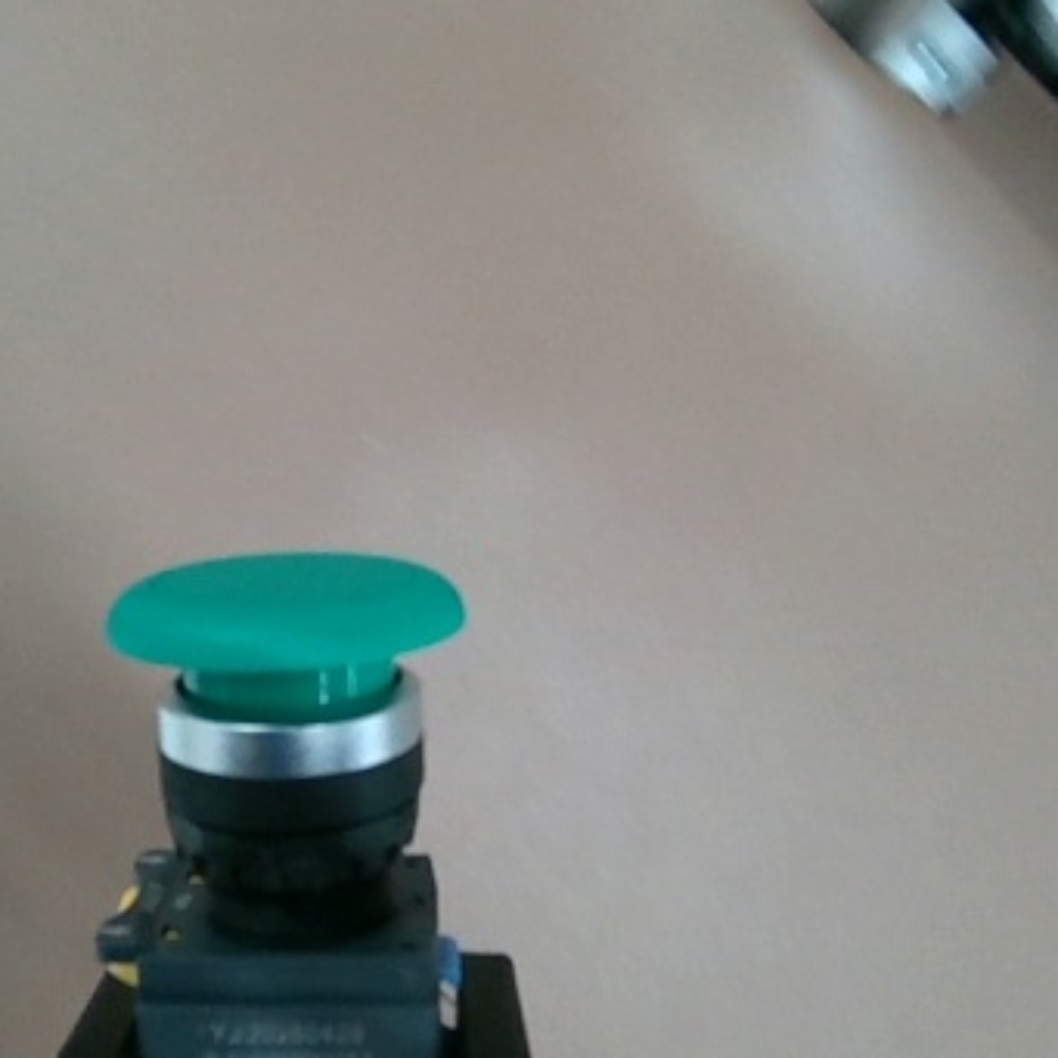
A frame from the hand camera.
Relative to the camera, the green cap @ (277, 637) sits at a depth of 0.12 m.
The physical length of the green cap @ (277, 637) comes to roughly 0.04 m.
